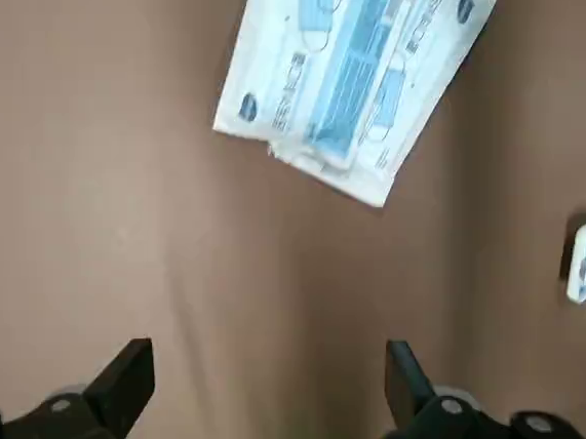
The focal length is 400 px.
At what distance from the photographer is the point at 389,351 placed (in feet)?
0.441

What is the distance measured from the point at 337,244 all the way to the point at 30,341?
36.3cm

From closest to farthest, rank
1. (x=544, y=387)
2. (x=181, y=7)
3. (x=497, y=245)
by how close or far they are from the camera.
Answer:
(x=181, y=7)
(x=497, y=245)
(x=544, y=387)

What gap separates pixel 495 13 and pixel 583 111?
17.3 cm

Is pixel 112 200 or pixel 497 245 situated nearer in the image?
pixel 112 200

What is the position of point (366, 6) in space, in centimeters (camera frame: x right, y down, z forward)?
(6.9, -19.8, 36.6)

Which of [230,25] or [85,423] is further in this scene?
[230,25]

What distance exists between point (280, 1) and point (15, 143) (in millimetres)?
279

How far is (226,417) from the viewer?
533mm

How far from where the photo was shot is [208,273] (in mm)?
454

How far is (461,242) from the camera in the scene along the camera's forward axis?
50.6 cm

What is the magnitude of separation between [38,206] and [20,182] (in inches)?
1.11

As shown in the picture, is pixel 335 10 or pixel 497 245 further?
pixel 497 245

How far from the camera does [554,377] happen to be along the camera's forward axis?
24.97 inches

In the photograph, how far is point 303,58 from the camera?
1.226 feet

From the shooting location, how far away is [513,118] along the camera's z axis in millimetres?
458

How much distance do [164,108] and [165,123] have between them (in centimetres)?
1.5

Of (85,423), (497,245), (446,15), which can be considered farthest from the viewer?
(497,245)

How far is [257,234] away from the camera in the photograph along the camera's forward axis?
448 mm

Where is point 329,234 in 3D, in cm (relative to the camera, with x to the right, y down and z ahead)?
(4.3, 1.7, 46.6)

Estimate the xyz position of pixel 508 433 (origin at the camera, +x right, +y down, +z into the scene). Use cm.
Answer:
(5.1, 5.1, 9.4)

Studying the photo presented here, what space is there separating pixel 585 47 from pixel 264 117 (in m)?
0.374

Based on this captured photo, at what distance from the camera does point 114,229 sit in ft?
1.364
